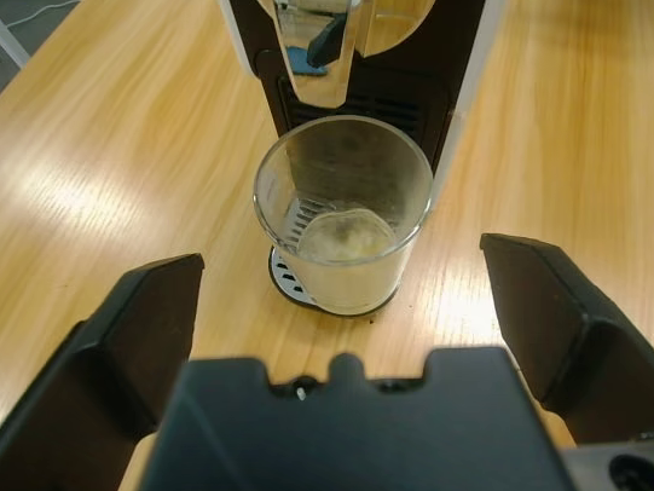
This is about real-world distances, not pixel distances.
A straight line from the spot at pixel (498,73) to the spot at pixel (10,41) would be 162.5 centimeters long.
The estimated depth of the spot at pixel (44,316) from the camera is 25.3 centimeters.
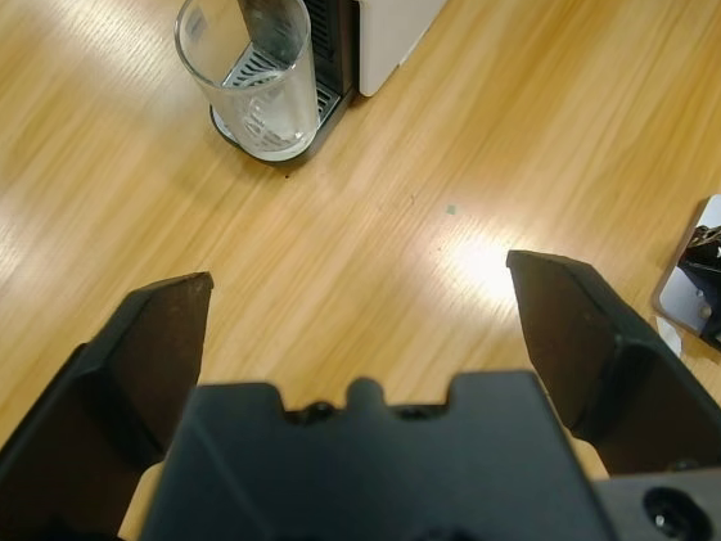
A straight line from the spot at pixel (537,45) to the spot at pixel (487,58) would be 4.6 centimeters long.
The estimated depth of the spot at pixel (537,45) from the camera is 34.1 centimeters.
